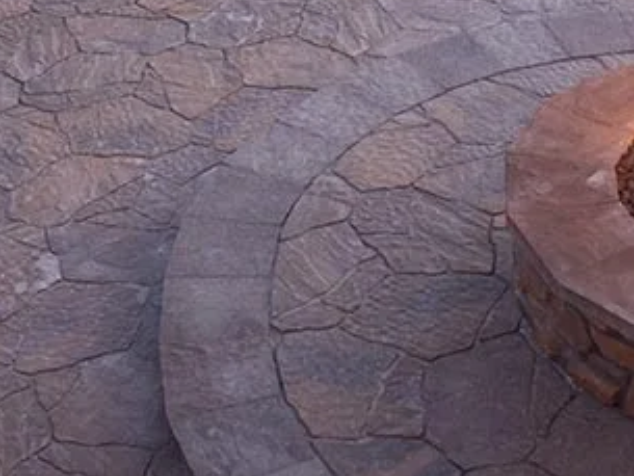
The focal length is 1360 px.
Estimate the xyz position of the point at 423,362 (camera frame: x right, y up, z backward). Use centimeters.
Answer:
(39, -46, -501)

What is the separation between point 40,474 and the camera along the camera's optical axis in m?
4.88

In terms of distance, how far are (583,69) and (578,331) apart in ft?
7.25

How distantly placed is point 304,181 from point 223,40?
1.49 m

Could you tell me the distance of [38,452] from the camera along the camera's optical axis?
4.97 m

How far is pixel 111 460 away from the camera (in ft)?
16.1

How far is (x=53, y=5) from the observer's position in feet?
24.5

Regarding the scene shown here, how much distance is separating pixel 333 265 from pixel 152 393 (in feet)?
2.93

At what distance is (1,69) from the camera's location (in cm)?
699

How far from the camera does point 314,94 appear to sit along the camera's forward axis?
647 cm

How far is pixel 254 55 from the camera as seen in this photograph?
698 centimetres

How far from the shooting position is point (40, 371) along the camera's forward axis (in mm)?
5290

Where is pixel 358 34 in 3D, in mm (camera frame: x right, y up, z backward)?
(217, 1056, -7085)

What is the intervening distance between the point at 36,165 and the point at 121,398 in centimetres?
161

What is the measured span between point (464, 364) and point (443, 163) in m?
1.27

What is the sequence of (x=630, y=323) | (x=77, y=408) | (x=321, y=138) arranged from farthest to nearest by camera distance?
(x=321, y=138), (x=77, y=408), (x=630, y=323)

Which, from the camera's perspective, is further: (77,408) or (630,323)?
(77,408)

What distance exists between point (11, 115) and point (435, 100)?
206cm

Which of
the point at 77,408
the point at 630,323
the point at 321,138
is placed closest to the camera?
the point at 630,323

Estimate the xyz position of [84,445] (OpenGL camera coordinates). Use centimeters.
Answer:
(-85, -76, -498)

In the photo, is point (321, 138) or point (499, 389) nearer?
point (499, 389)

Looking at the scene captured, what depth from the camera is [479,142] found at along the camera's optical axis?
20.0ft

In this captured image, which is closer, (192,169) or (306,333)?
(306,333)
